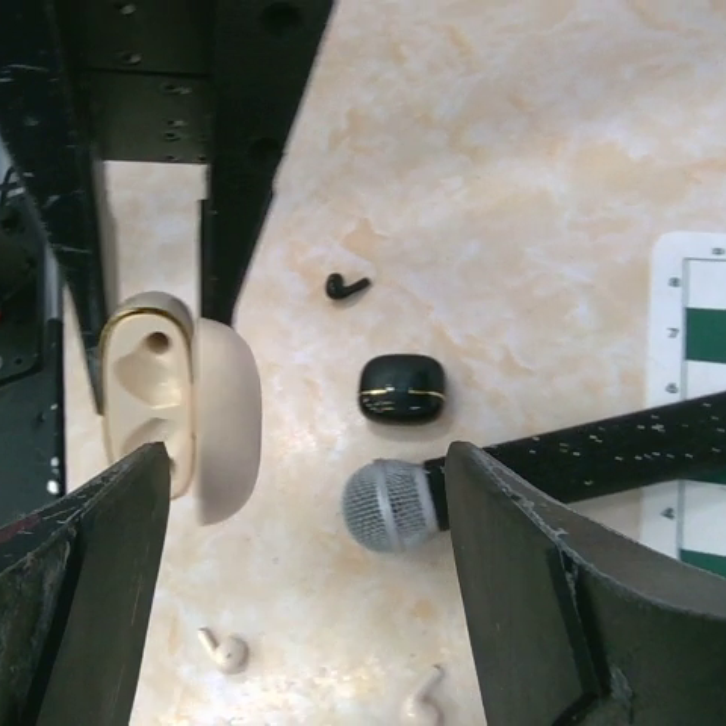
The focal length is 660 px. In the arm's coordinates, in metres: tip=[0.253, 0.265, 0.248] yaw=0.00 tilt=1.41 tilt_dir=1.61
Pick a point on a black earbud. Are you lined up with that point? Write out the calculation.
Black earbud: pixel (341, 291)
Going straight down, the gripper lands at: (406, 630)
Error right in the image ≈ -0.031 m
Error up in the image ≈ 0.219 m
Image right, in the arm's axes = (cos(yaw), sin(yaw)) = (cos(0.00), sin(0.00)) = (1.000, 0.000)
Image up, in the arm's axes = (-sin(yaw), cos(yaw)) = (0.000, 1.000)
Move = error right * image right + error up * image up = -0.031 * (1.000, 0.000) + 0.219 * (0.000, 1.000) = (-0.031, 0.219) m
Target = tip + move = (0.253, 0.265) + (-0.031, 0.219) = (0.222, 0.484) m
Distance to move = sqrt((-0.031)^2 + 0.219^2) = 0.221 m
Lined up (within 0.02 m)? 0.221 >= 0.02, so no
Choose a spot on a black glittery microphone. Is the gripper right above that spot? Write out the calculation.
Black glittery microphone: pixel (684, 439)
Going straight down, the gripper lands at: (406, 630)
Error right in the image ≈ 0.148 m
Error up in the image ≈ 0.079 m
Image right, in the arm's axes = (cos(yaw), sin(yaw)) = (cos(0.00), sin(0.00)) = (1.000, 0.000)
Image up, in the arm's axes = (-sin(yaw), cos(yaw)) = (0.000, 1.000)
Move = error right * image right + error up * image up = 0.148 * (1.000, 0.000) + 0.079 * (0.000, 1.000) = (0.148, 0.079) m
Target = tip + move = (0.253, 0.265) + (0.148, 0.079) = (0.401, 0.344) m
Distance to move = sqrt(0.148^2 + 0.079^2) = 0.168 m
Lined up (within 0.02 m)? 0.168 >= 0.02, so no
